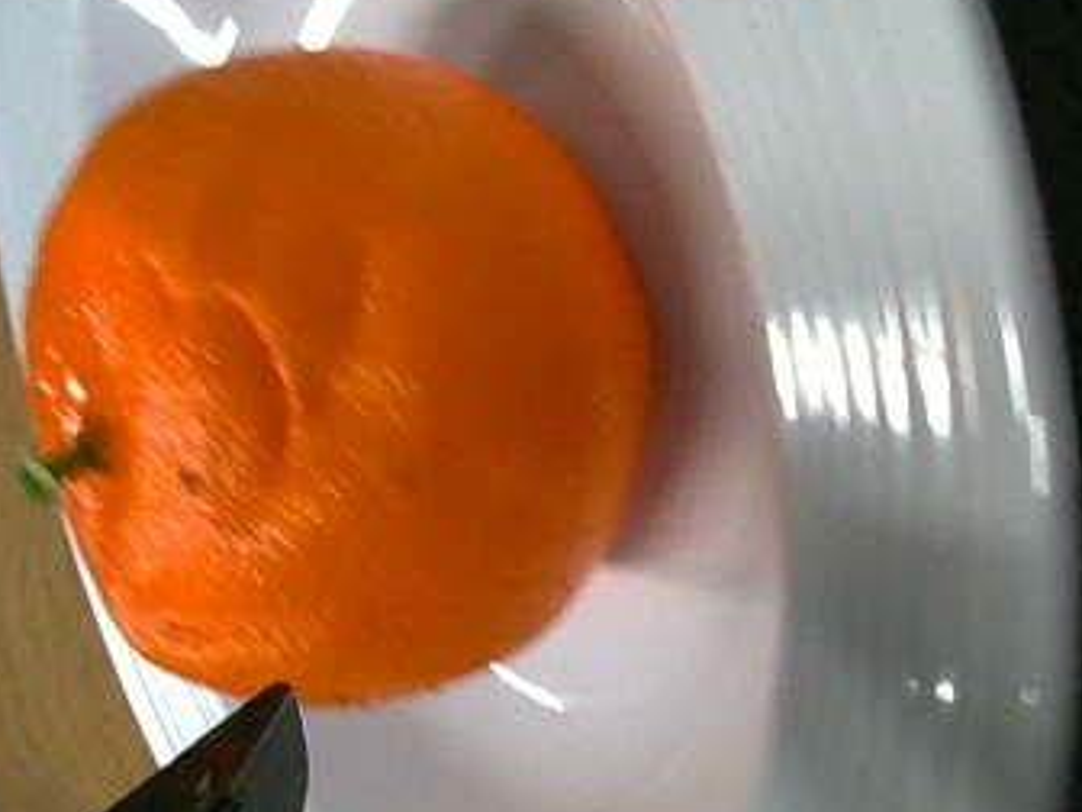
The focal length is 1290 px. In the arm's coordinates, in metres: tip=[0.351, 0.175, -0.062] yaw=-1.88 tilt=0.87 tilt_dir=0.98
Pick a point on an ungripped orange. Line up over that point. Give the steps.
Ungripped orange: at (342, 349)
Going straight down, the gripper lands at: (828, 705)
Offset right in the picture ≈ -0.045 m
Offset up in the picture ≈ 0.023 m
Picture right, in the arm's axes = (cos(yaw), sin(yaw)) = (cos(-1.88), sin(-1.88)) = (-0.304, -0.953)
Picture up, in the arm's axes = (-sin(yaw), cos(yaw)) = (0.953, -0.304)
Move = offset right × picture right + offset up × picture up = -0.045 × (-0.304, -0.953) + 0.023 × (0.953, -0.304) = (0.036, 0.036) m
New position = tip + move = (0.351, 0.175) + (0.036, 0.036) = (0.387, 0.211) m
Distance to move = √(0.036² + 0.036²) = 0.051 m
Lined up to begin with (within 0.02 m)? 0.051 ≥ 0.02, so no
